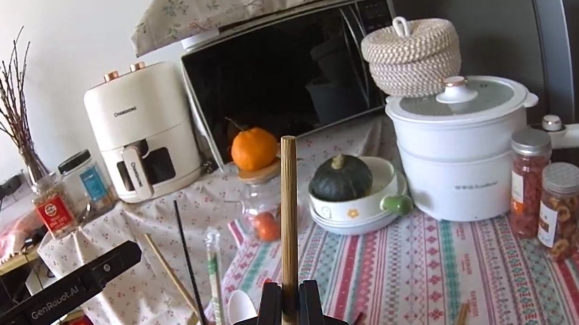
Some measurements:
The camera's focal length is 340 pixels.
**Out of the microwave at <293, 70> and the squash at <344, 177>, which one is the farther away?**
microwave

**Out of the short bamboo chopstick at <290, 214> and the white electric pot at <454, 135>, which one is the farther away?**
white electric pot

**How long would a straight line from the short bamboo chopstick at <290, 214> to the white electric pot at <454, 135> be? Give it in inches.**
14.5

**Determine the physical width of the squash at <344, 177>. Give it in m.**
0.100

